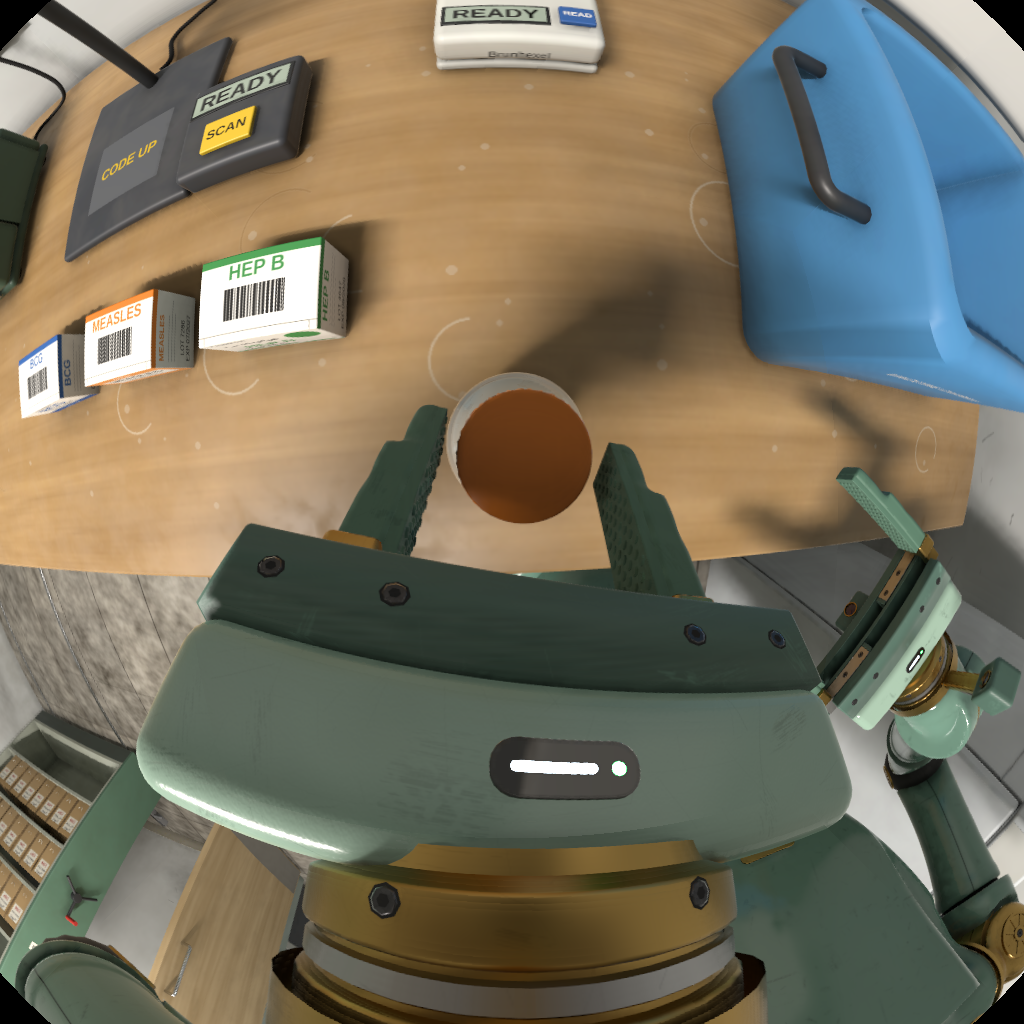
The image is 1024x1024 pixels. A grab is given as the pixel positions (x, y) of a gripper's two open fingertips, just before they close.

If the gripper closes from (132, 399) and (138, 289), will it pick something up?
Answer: Yes

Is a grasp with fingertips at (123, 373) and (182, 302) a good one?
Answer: No

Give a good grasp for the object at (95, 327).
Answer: [[138, 289], [145, 395]]

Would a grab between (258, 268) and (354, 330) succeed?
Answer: No

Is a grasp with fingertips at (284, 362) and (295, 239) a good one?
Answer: Yes

